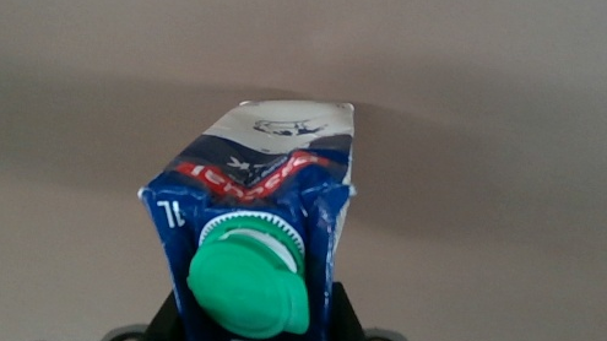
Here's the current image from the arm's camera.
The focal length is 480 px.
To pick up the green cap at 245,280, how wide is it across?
30 millimetres
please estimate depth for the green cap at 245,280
120 millimetres
